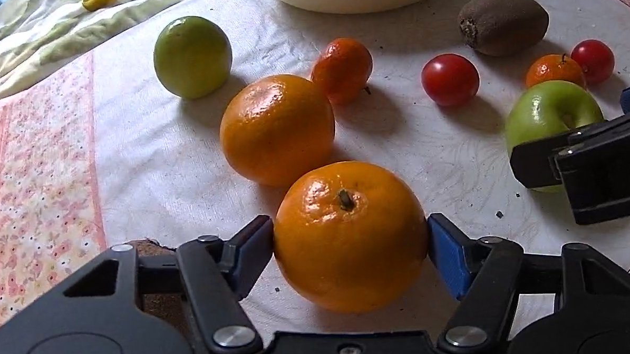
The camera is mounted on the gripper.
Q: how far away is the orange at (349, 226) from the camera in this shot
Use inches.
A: approx. 4.9 inches
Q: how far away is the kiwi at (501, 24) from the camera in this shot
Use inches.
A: approx. 9.0 inches
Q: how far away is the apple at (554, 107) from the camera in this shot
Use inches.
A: approx. 6.2 inches
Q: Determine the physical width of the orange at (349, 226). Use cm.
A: approx. 5.4 centimetres
